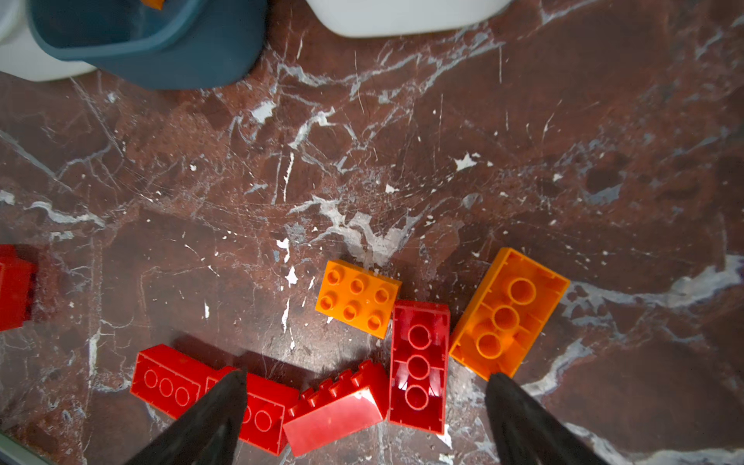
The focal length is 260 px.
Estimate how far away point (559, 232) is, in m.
0.153
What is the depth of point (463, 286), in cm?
16.6
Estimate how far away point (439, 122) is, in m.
0.172
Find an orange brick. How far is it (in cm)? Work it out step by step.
Location: (520, 291)
Endpoints: (472, 370), (537, 263)
Size in the image = √((537 - 472)² + (370 - 263)²) = 125 px
Actual size ≈ 6.4 cm
Distance = focal length × actual size / size in the image = 260 × 6.4 / 125 = 13.3 cm
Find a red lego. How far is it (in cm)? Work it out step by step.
Location: (419, 355)
Endpoints: (390, 365), (447, 368)
Size in the image = √((447 - 390)² + (368 - 365)²) = 57 px
Actual size ≈ 3.3 cm
Distance = focal length × actual size / size in the image = 260 × 3.3 / 57 = 15.1 cm
